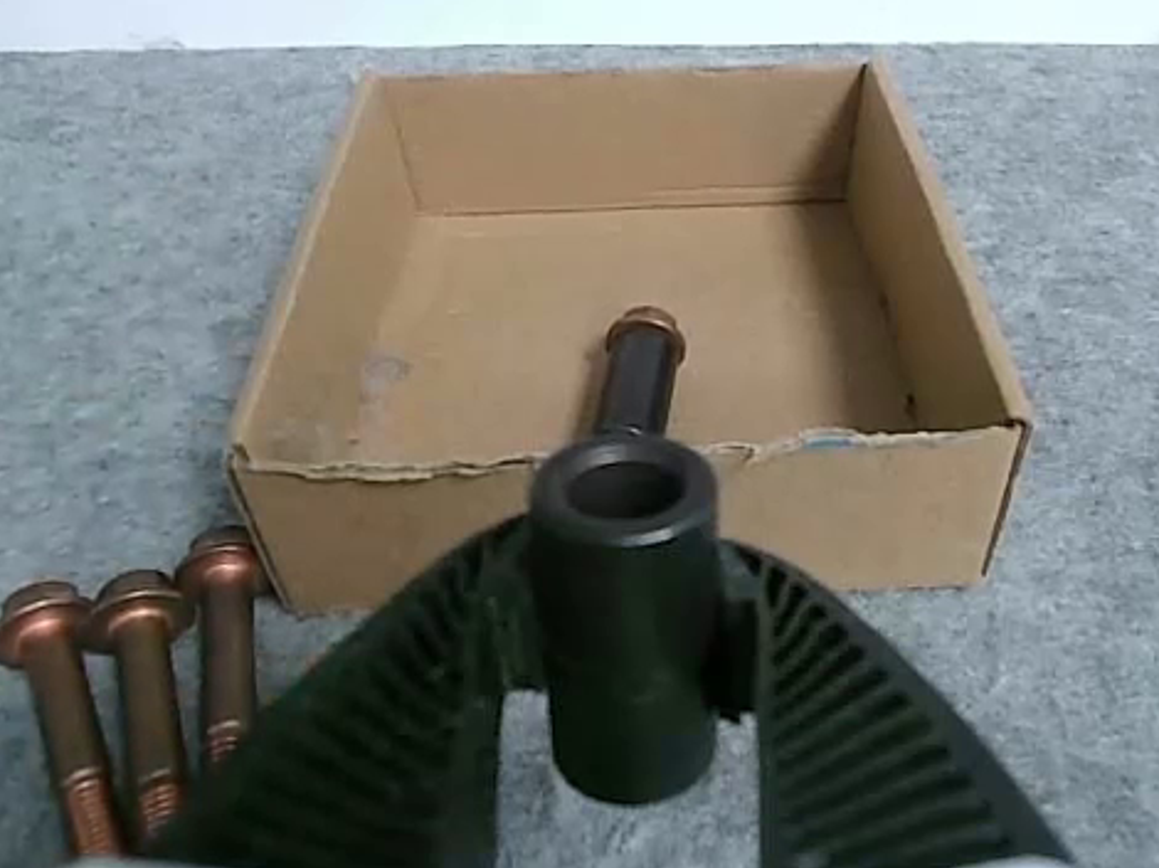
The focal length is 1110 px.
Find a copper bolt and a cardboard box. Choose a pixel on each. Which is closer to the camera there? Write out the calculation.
Copper bolt: at (33, 637), depth ≈ 22.5 cm
Cardboard box: at (494, 215), depth ≈ 35.9 cm
Compare the depths: 22.5 < 35.9
Closer: copper bolt
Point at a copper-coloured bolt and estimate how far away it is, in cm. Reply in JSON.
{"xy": [220, 575], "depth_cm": 23.6}
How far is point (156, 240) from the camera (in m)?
0.352
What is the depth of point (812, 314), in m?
0.321
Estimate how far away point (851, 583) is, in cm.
24.5
